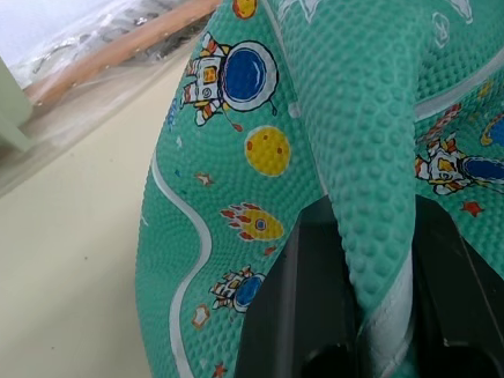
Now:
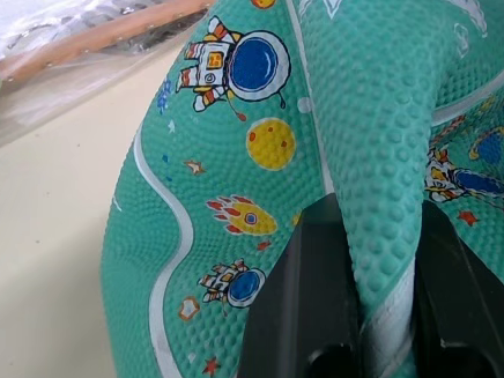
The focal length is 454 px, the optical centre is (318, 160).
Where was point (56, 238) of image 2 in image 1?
[102, 252]
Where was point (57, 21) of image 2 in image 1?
[75, 40]
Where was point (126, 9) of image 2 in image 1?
[140, 20]
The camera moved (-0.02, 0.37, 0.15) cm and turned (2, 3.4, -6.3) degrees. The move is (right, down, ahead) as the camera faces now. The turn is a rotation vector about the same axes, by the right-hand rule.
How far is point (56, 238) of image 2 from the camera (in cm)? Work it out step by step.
Match in image 1: (102, 252)
Lens distortion: small
Corrected for the turn = (102, 252) rotated by (-2, -3.4, 6.3) degrees = (56, 245)
Parallax in y = 245 − 238 = 7 px, too small to triangulate
Depth by eye ≈ 24.2 cm
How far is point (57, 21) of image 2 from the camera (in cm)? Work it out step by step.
Match in image 1: (75, 40)
Lens distortion: small
Corrected for the turn = (75, 40) rotated by (-2, -3.4, 6.3) degrees = (56, 25)
Parallax in y = 25 − 21 = 4 px, too small to triangulate
Depth by eye ≈ 44.7 cm
